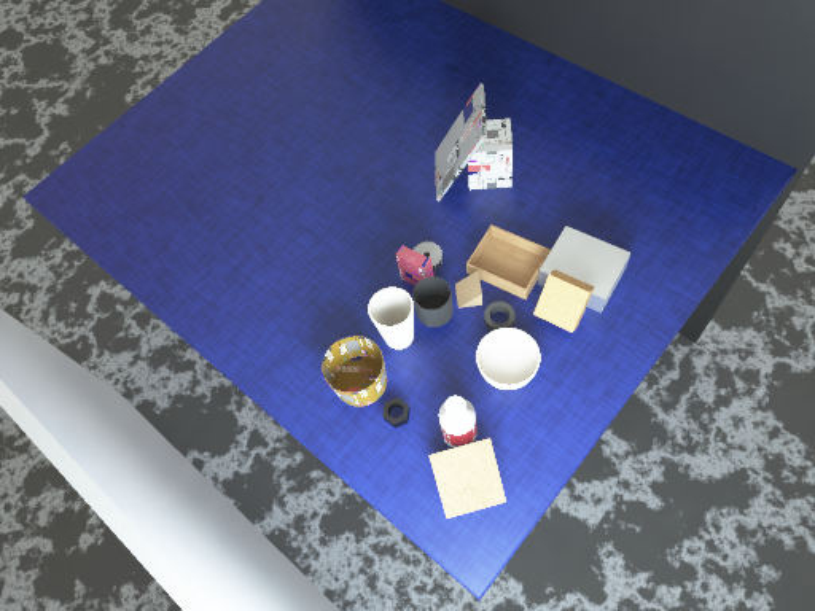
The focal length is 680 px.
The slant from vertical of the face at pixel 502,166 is 0°.
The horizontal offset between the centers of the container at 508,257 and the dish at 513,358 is 0.18 m.
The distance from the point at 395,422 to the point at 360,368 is 0.12 m.
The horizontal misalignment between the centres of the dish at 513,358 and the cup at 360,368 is 0.24 m.
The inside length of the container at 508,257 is 0.11 m.
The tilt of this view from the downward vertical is 28°.
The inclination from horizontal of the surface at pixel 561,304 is 50°.
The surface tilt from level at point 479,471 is 42°.
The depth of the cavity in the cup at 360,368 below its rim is 0.07 m.
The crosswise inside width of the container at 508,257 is 0.08 m.
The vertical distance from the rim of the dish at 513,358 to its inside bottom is 0.03 m.
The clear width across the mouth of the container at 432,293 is 0.06 m.
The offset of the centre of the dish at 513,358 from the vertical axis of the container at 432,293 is 0.16 m.
